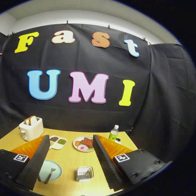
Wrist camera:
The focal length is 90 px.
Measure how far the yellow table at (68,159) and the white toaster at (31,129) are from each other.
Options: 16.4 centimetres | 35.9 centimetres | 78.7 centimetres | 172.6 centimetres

35.9 centimetres

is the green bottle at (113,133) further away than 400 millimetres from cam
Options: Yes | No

Yes

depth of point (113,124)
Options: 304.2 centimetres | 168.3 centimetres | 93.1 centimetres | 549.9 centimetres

93.1 centimetres

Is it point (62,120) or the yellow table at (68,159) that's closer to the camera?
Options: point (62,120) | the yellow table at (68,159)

the yellow table at (68,159)

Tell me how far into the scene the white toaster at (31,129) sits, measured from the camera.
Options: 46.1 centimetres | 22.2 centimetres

46.1 centimetres

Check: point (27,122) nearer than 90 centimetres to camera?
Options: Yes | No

Yes

